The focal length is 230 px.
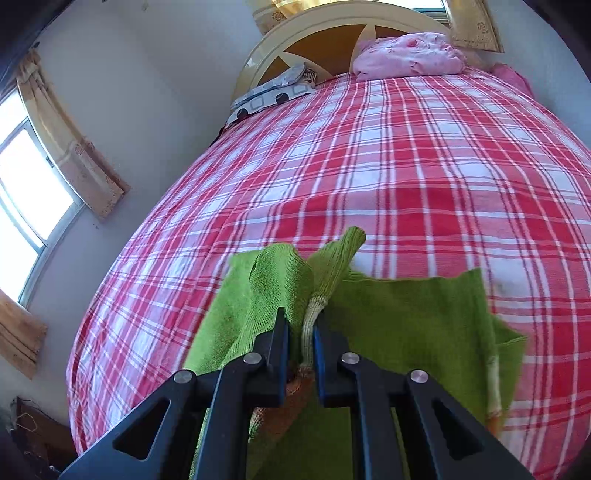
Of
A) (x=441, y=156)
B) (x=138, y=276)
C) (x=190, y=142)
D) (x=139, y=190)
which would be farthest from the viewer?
(x=190, y=142)

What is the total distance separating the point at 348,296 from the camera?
0.20m

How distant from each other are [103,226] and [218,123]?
49.73 inches

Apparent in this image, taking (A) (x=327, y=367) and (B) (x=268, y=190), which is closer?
(A) (x=327, y=367)

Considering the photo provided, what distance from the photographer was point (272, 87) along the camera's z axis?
104.8 centimetres

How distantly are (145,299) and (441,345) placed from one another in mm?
494

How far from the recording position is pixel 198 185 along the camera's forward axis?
0.68 meters

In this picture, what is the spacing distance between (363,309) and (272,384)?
13.9 centimetres

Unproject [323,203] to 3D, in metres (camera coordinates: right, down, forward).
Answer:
(0.035, -0.072, 0.309)

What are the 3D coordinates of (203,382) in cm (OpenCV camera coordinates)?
(-3.3, 4.5, 6.6)

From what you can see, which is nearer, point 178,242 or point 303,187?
point 303,187

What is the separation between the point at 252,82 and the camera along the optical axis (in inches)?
50.66

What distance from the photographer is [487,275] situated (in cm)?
16.0

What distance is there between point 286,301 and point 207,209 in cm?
44.0

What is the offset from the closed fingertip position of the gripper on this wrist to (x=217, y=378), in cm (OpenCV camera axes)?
(-3.0, 0.7, -6.0)

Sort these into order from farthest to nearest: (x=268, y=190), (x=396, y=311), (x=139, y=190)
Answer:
(x=139, y=190), (x=268, y=190), (x=396, y=311)

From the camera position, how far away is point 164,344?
28.8 centimetres

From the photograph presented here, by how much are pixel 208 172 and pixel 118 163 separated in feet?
3.60

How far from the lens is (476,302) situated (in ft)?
0.46

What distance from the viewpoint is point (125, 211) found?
48.23 inches

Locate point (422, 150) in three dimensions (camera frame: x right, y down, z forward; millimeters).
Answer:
(206, -173, 309)

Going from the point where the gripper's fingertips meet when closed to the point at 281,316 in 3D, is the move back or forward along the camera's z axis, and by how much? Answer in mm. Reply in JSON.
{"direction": "back", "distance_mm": 24}

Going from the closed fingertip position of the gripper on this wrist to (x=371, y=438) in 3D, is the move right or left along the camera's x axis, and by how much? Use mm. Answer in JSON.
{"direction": "right", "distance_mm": 17}

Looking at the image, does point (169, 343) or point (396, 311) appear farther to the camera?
point (169, 343)

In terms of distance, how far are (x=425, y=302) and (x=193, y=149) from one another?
6.871ft

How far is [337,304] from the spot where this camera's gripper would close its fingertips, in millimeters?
81

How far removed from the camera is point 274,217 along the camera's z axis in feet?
1.14
